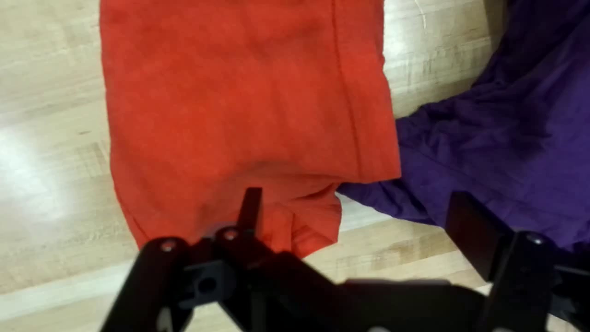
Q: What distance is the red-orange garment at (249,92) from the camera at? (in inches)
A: Maybe 7.4 in.
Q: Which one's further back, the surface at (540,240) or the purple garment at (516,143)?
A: My answer is the purple garment at (516,143).
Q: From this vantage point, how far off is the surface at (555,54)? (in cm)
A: It's 18.1 cm away.
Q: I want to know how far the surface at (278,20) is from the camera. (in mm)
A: 178 mm, roughly.
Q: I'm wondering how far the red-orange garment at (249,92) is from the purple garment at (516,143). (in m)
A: roughly 0.153 m
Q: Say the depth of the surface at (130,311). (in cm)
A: Roughly 7.9 cm from the viewpoint.
